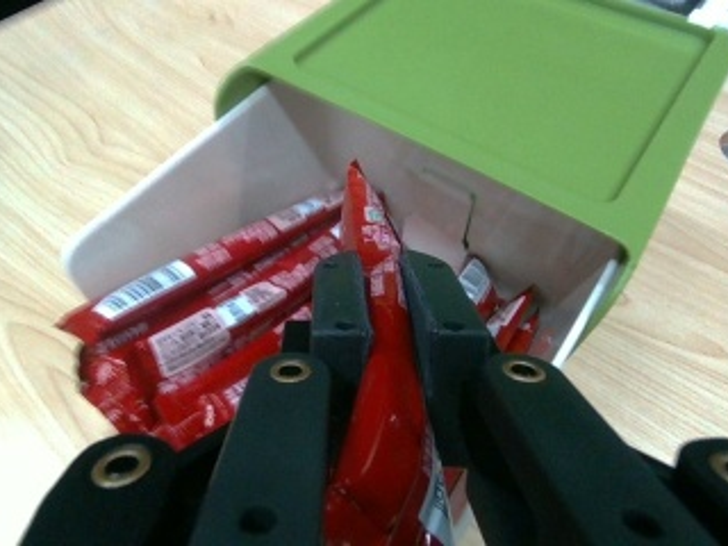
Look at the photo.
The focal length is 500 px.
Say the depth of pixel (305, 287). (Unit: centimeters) The depth is 19.3 centimeters.
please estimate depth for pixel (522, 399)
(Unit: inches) It's 2.7 inches away.
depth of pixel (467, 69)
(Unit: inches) About 7.1 inches from the camera.
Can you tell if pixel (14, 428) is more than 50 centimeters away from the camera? No
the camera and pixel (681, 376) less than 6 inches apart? No
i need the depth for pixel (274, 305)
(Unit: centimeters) 17.7 centimeters.
